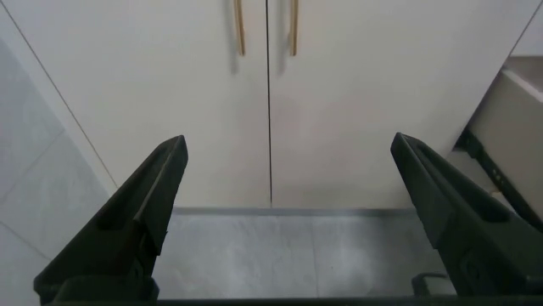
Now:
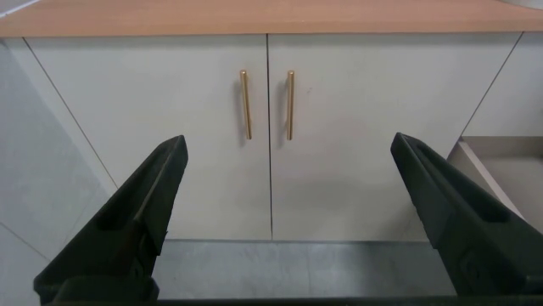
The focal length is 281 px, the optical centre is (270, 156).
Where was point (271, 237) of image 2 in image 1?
[270, 204]
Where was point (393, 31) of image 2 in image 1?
out of view
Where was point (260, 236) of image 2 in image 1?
[258, 203]
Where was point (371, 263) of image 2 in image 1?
[384, 237]
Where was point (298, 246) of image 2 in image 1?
[301, 218]
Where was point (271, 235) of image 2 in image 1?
[271, 201]
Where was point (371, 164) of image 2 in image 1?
[392, 99]
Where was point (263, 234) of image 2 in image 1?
[261, 199]
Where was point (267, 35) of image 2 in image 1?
out of view
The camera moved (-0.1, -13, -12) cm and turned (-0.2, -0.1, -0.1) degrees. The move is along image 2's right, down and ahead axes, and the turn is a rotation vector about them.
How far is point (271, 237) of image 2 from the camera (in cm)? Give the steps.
In image 1: (270, 204)
Lens distortion: small
Without the rotation = (270, 204) rotated by (0.2, 0.1, 0.1) degrees = (270, 203)
Disparity in y = 203 - 237 = -34 px
Pixels from centre = 203 - 156 = 47 px
Depth = (focal length · move down - pixels from centre · move ahead) / disparity = (281 · (-13) - 47 · (-12)) / (-34) = (-3653 - (-564)) / (-34) = -3089 / (-34) = 90.9 cm
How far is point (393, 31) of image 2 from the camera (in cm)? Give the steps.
In image 1: out of view, so can't triangulate
Depth by eye ≈ 42.0 cm
